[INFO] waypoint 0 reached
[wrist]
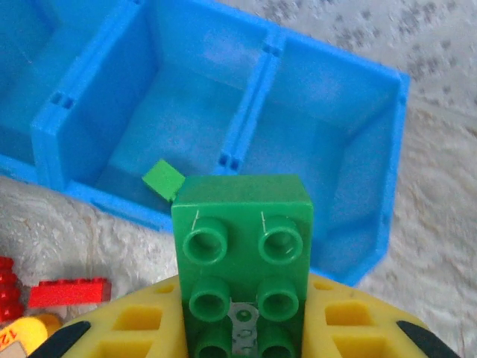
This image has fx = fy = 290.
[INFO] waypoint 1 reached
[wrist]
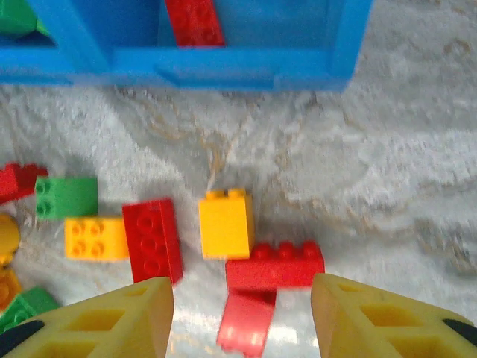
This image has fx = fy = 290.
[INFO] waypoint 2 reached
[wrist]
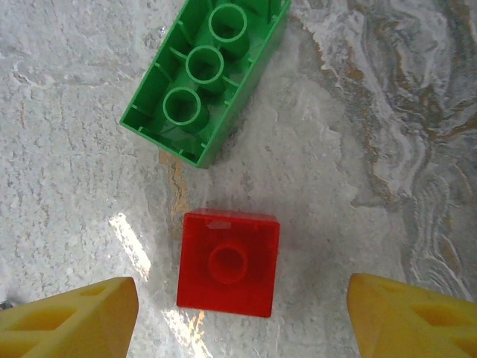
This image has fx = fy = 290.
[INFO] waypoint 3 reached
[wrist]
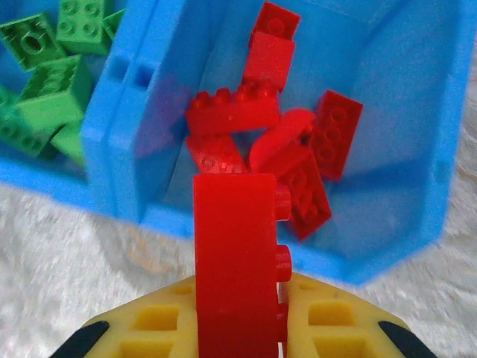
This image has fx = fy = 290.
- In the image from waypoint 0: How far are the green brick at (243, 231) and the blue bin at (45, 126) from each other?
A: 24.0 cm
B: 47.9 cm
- A
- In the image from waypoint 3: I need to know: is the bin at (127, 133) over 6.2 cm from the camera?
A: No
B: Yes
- B
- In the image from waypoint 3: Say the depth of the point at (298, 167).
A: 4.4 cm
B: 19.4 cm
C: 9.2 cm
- B
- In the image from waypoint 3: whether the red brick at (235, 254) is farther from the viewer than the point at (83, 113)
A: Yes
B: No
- B
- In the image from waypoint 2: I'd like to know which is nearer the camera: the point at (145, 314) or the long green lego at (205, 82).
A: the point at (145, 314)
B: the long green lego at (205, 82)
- B
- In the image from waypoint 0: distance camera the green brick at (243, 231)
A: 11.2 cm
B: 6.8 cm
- B
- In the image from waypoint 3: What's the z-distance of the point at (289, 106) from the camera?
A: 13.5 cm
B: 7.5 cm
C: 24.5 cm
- C
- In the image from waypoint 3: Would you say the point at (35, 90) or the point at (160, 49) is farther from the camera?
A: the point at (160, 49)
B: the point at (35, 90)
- B
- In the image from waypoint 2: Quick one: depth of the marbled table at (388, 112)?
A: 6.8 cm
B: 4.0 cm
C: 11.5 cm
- C
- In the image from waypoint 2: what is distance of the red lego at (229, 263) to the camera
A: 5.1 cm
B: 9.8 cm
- B
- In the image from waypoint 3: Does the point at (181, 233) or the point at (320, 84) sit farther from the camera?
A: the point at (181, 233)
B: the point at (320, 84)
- B
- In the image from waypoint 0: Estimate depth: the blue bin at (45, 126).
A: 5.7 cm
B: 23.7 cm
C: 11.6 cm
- B
